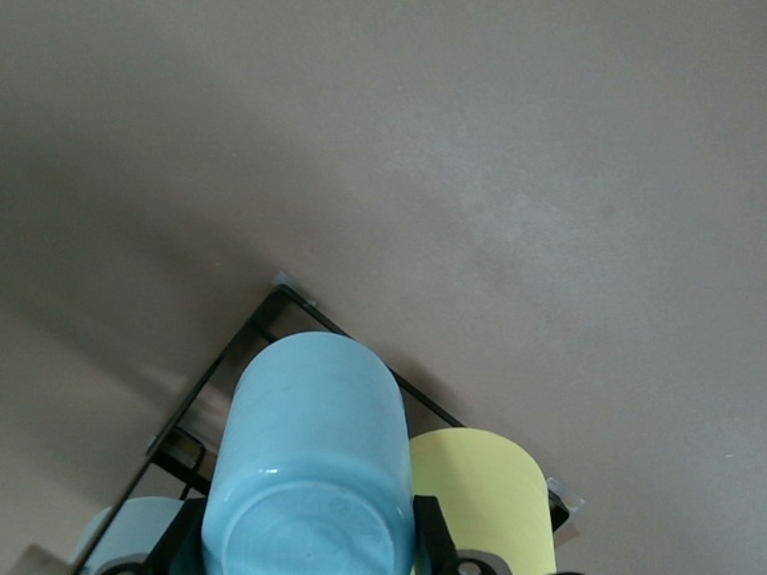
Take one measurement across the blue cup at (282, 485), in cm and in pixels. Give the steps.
Actual size: about 5.3 cm
Endpoints: (212, 485), (410, 485)
Size in the image = 410 - 212 = 198 px
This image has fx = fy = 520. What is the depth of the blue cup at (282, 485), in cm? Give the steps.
Depth = focal length * actual size / size in the image = 520 * 5.3 / 198 = 13.9 cm
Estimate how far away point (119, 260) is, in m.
0.282
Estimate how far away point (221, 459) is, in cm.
14.6
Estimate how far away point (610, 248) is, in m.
0.283
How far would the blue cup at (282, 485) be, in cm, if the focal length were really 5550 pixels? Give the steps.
Depth = focal length * actual size / size in the image = 5550 * 5.3 / 198 = 148.6 cm
